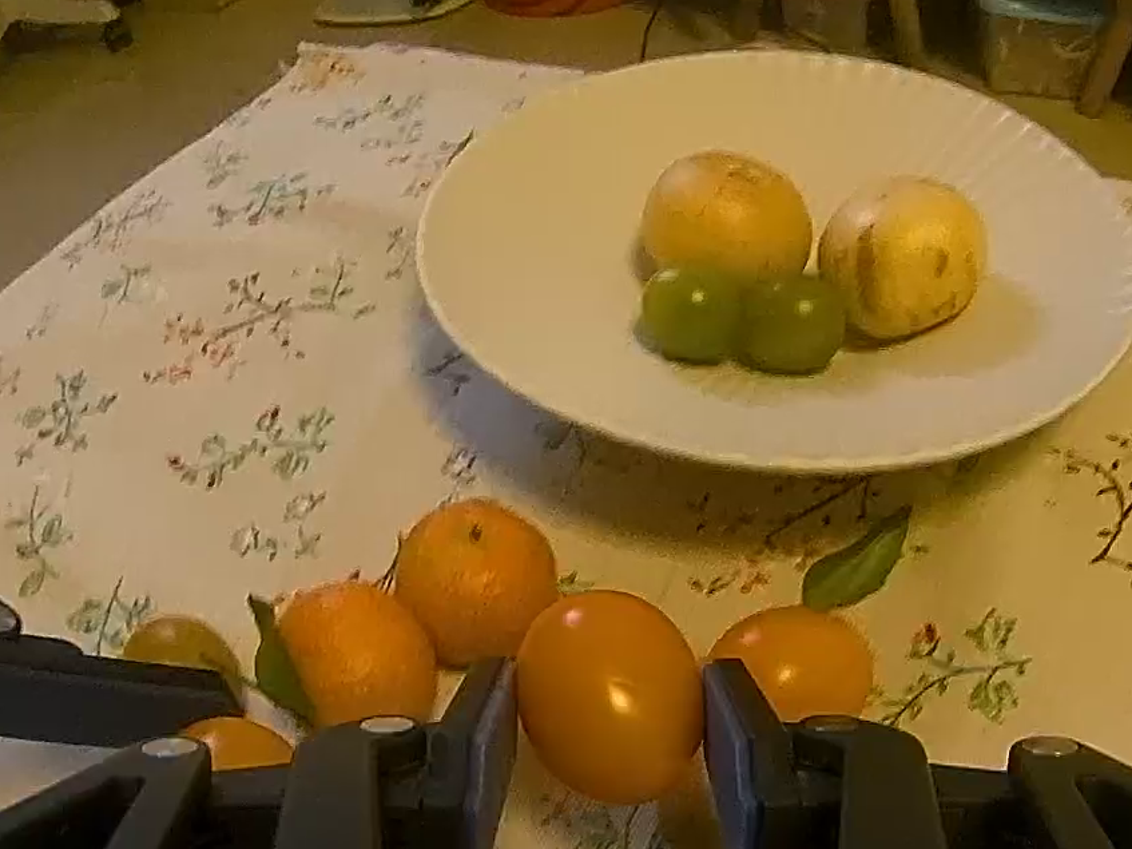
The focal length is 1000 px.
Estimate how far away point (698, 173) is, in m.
0.282
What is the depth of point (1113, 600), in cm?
21.6
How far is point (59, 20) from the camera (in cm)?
152.0
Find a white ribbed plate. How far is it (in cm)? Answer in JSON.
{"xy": [531, 222], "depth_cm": 30.5}
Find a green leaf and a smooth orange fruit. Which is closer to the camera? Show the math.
Green leaf: pixel (278, 681), depth ~ 19.3 cm
Smooth orange fruit: pixel (612, 699), depth ~ 14.6 cm
Comparison: 14.6 < 19.3
Closer: smooth orange fruit
